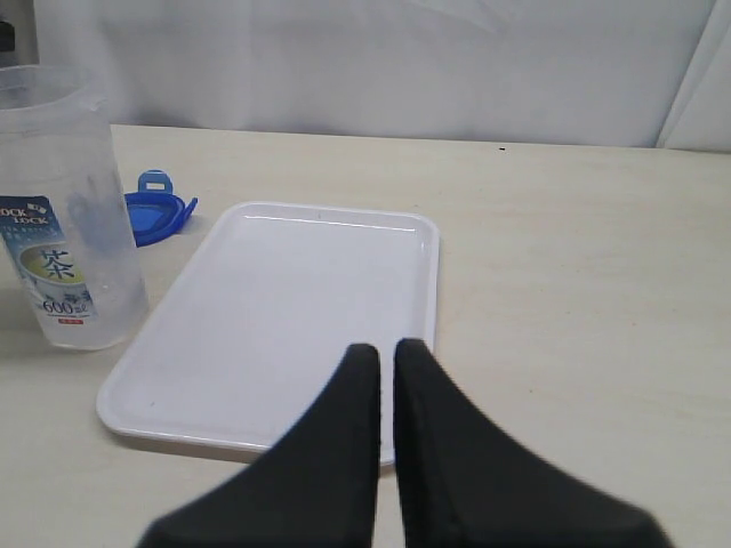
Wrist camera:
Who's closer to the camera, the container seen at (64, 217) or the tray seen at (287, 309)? The container.
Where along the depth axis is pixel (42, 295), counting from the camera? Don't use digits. Thirty-five centimetres.
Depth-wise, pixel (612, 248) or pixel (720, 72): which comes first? Pixel (612, 248).
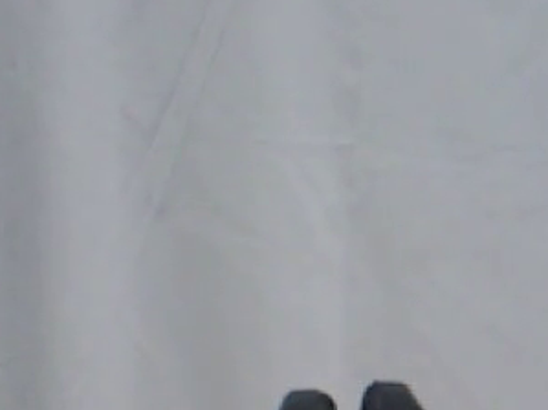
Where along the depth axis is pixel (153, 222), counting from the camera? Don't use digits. Eighty centimetres.
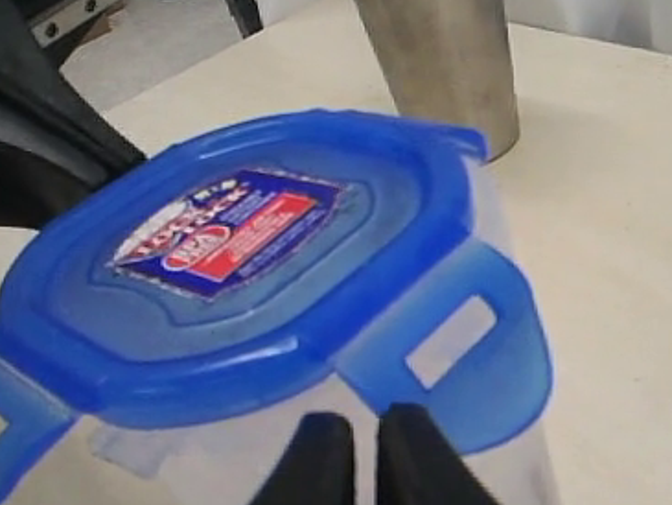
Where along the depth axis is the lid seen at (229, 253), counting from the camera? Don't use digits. Fifteen centimetres.
